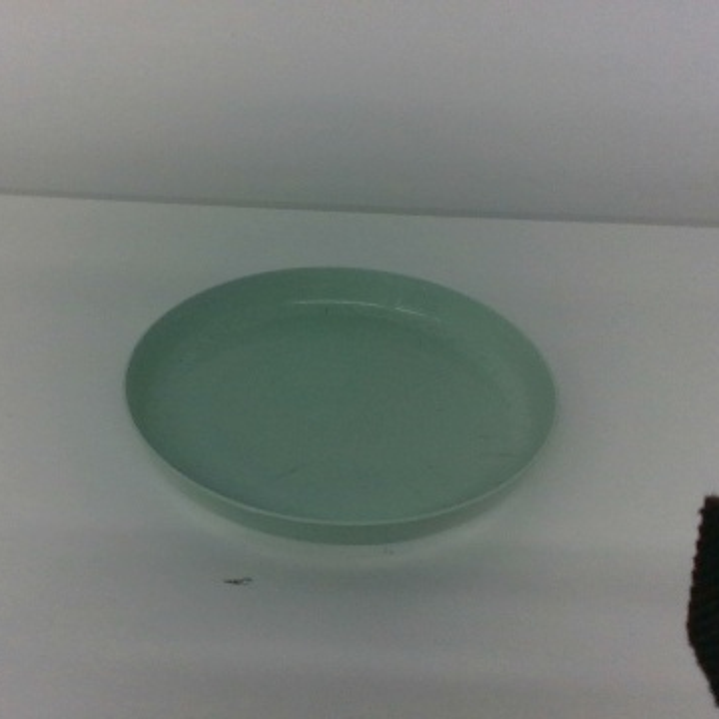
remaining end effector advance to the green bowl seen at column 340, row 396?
It's 28.5 cm.
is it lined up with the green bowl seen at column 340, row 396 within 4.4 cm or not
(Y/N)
N
